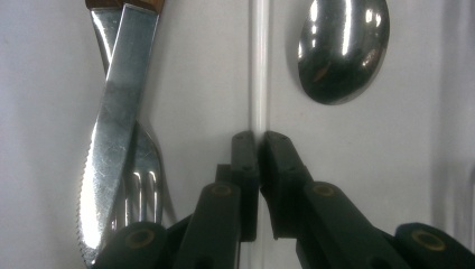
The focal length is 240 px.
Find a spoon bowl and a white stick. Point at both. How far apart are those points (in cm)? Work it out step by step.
Spoon bowl: at (341, 47), depth ≈ 9.8 cm
White stick: at (258, 67), depth ≈ 10.5 cm
Gap in the image plane ≈ 3.4 cm
Depth gap = 10.5 - 9.8 = 0.7 cm
Total distance = √(gap in the image plane² + depth gap²) = √(3.4² + 0.7²) = 3.5 cm
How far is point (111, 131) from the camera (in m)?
0.096
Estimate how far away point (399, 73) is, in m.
0.111
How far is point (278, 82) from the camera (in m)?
0.106
